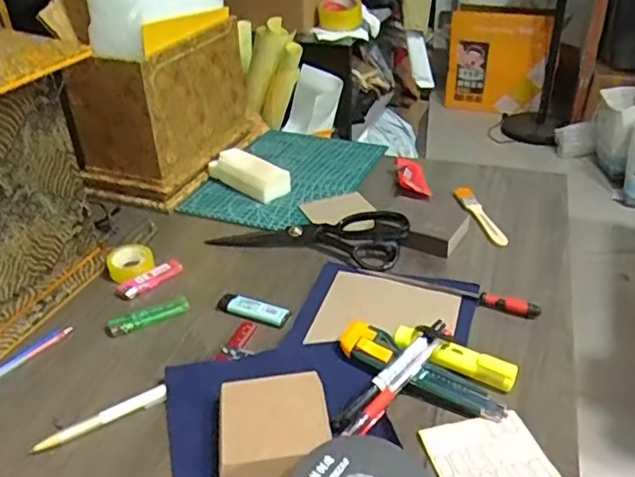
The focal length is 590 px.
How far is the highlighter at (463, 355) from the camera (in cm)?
53.7
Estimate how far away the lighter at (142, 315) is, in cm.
61.5
